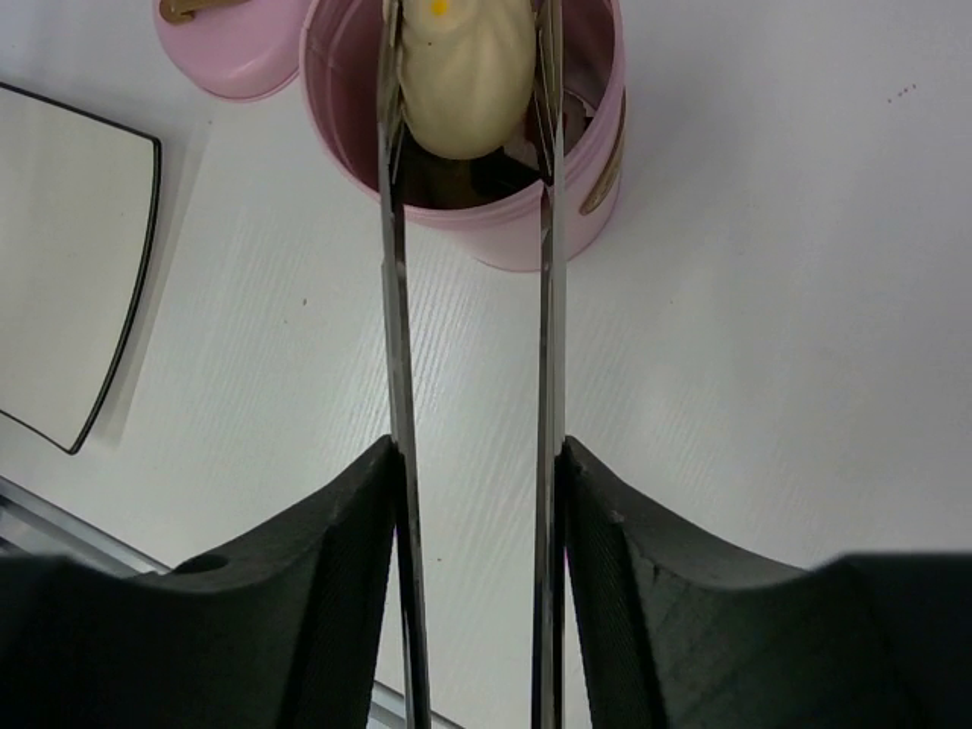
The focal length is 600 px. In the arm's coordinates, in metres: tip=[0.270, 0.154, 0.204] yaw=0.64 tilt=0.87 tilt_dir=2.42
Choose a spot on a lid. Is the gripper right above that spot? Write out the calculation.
Lid: pixel (234, 46)
Where the gripper would land: (557, 396)
Gap right in the picture ≈ -0.187 m
Gap up in the picture ≈ 0.208 m
Picture right, in the arm's axes = (cos(yaw), sin(yaw)) = (cos(0.64), sin(0.64)) = (0.802, 0.597)
Picture up, in the arm's axes = (-sin(yaw), cos(yaw)) = (-0.597, 0.802)
Move = gap right × picture right + gap up × picture up = -0.187 × (0.802, 0.597) + 0.208 × (-0.597, 0.802) = (-0.274, 0.055) m
Goal = tip + move = (0.270, 0.154) + (-0.274, 0.055) = (-0.004, 0.209) m
Distance to move = √((-0.274)² + 0.055²) = 0.279 m
Lined up (within 0.02 m)? 0.279 ≥ 0.02, so no
